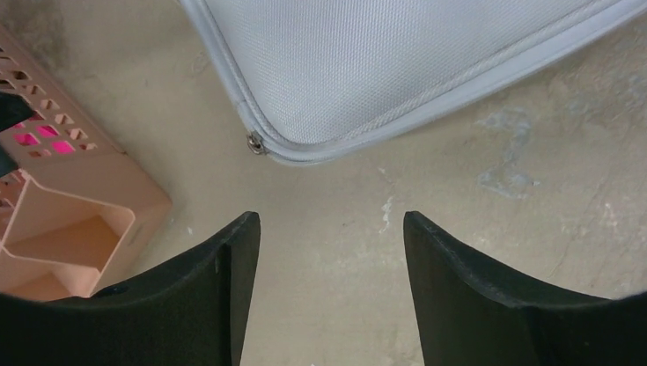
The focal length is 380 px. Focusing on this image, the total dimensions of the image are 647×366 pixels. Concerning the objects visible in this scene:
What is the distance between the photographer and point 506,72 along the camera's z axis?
0.149 meters

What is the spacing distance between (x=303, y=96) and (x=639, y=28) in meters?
0.187

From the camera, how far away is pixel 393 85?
16.7 cm

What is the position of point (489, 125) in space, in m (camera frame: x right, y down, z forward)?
(0.106, -0.037, 0.239)

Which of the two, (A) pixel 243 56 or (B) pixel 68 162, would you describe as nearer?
(A) pixel 243 56

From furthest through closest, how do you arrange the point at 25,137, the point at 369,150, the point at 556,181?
the point at 25,137 > the point at 369,150 > the point at 556,181

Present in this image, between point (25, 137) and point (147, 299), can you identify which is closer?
point (147, 299)

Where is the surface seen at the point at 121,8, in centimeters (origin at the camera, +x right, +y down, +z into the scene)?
(-17.4, -15.0, 33.0)

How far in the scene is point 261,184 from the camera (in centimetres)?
31.5

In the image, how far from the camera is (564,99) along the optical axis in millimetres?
220

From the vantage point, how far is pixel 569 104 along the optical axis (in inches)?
8.66

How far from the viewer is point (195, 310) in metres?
0.082

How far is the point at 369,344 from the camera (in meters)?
0.310

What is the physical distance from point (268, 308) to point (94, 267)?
0.540ft

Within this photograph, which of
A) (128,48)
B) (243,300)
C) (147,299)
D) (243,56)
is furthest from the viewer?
(128,48)

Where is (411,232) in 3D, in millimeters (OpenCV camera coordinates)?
(31, 17, 133)

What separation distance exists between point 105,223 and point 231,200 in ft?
0.504

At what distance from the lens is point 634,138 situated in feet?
0.693

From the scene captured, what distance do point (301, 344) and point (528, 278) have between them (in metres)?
0.288

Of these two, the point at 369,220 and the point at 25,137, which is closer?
the point at 369,220

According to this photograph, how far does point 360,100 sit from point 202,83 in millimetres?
188

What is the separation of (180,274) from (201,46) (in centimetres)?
26.4

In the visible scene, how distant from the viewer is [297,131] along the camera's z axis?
0.191 meters
